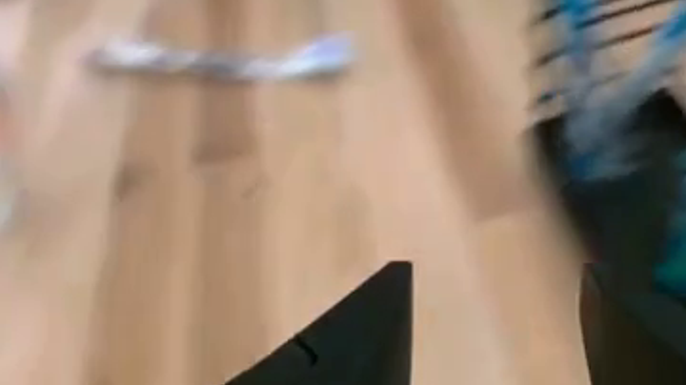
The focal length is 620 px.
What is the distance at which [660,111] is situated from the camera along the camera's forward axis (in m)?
0.27

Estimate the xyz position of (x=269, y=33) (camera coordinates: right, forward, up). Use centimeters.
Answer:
(-4.7, 41.6, 10.5)

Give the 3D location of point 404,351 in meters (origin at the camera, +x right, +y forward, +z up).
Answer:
(0.010, 0.095, -0.024)

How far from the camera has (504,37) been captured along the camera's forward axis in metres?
0.36

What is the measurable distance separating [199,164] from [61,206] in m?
0.07

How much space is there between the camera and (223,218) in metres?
0.32

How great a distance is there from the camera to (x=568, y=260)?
255 millimetres

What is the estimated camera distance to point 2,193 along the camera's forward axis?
0.36 meters

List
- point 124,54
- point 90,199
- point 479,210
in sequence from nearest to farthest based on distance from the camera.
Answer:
point 479,210 < point 90,199 < point 124,54

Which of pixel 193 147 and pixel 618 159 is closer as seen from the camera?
pixel 618 159

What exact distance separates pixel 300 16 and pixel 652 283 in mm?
290

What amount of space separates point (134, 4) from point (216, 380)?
1.045 feet

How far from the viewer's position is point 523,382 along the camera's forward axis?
0.23 meters

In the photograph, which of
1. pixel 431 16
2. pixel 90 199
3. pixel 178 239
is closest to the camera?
pixel 178 239

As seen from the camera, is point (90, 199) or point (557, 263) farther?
point (90, 199)

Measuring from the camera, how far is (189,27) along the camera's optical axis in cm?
44.1

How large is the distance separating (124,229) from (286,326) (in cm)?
11.1

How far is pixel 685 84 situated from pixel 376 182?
6.75 inches

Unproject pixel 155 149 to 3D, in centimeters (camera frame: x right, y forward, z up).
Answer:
(-10.3, 36.6, 2.4)

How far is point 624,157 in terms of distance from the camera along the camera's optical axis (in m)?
0.26

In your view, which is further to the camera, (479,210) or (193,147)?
(193,147)

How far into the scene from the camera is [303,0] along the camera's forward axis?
43.3cm

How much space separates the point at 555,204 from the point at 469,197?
41 millimetres
